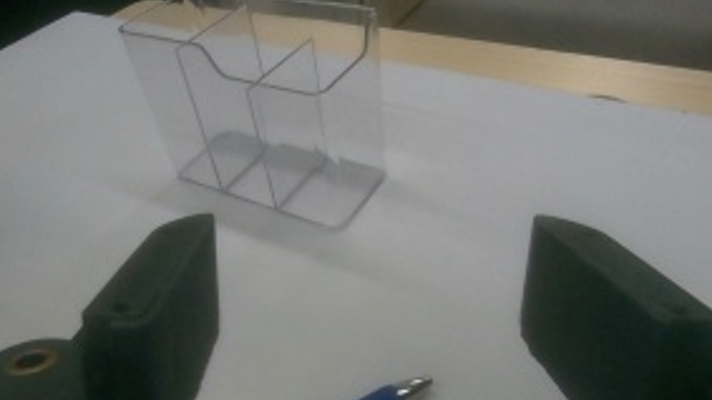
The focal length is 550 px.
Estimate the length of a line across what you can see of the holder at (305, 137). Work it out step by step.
Physical span: about 13.2 cm
Edge pixels: (147, 94), (380, 120)
Span in pixels = sqrt((380 - 147)^2 + (120 - 94)^2) = 234 px
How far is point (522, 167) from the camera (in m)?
0.324
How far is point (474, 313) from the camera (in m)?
0.251
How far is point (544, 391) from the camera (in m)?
0.219
